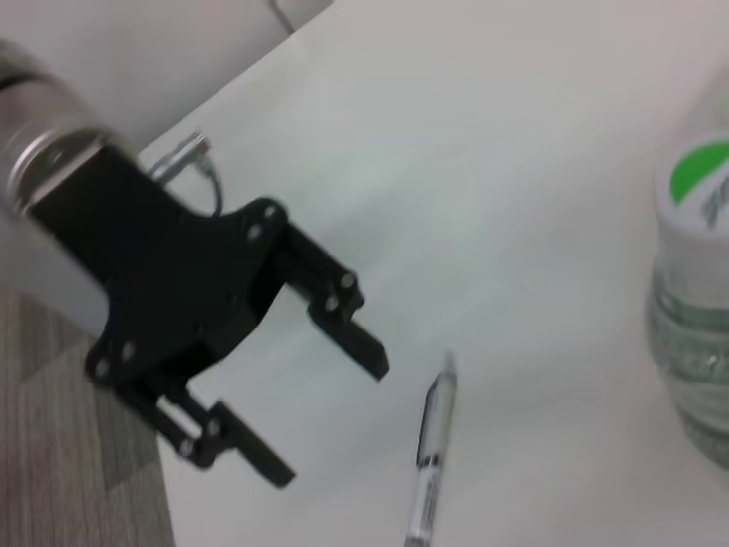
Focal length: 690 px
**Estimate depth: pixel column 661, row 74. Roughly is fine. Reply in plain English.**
The distance between the lens and pixel column 661, row 74 is 42 cm.

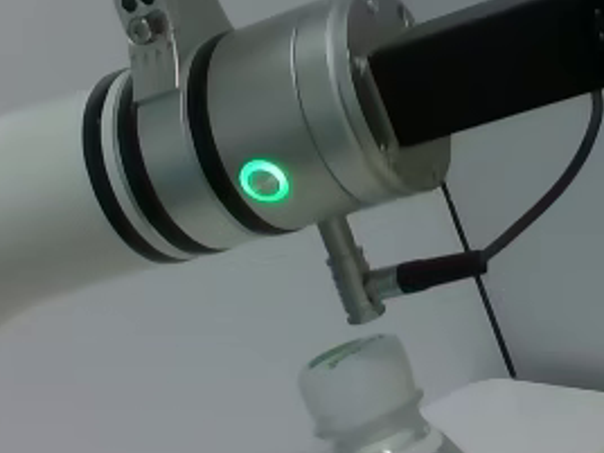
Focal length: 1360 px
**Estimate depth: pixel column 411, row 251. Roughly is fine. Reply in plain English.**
The distance between the lens and pixel column 411, row 251 is 97 cm.

